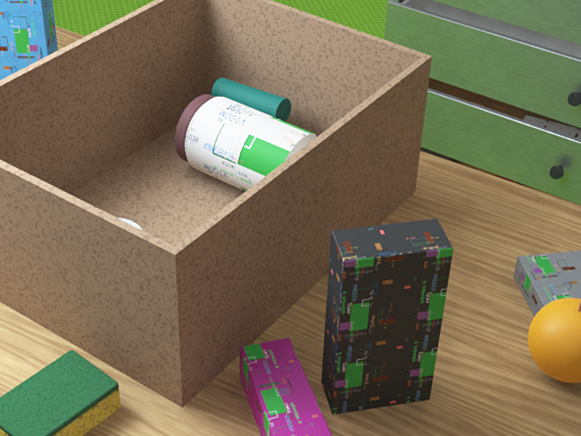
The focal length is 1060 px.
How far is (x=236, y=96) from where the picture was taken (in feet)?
3.883

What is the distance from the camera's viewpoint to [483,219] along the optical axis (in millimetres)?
1142

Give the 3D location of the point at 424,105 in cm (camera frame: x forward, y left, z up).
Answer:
(110.7, -14.0, 11.7)

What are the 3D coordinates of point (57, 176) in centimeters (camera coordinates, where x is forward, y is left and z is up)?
(112.0, 24.5, 4.4)

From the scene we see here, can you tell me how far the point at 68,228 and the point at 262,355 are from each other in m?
0.195

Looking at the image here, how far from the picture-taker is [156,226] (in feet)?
3.643

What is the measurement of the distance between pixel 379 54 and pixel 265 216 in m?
0.282

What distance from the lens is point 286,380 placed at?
88.9 centimetres

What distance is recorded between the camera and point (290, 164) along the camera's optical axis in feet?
2.995

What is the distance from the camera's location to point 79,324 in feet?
3.110

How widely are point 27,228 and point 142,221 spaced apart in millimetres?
209

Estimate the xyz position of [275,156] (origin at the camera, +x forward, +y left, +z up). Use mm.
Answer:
(1090, 16, 63)

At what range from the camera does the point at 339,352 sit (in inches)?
34.14

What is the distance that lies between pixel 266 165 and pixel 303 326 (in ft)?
0.608

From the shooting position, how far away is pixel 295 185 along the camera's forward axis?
93.3 centimetres

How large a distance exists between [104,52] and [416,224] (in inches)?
16.96

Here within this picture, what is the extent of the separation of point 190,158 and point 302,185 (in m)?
0.243

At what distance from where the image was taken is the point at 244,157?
1.106 meters

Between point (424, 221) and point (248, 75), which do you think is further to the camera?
point (248, 75)
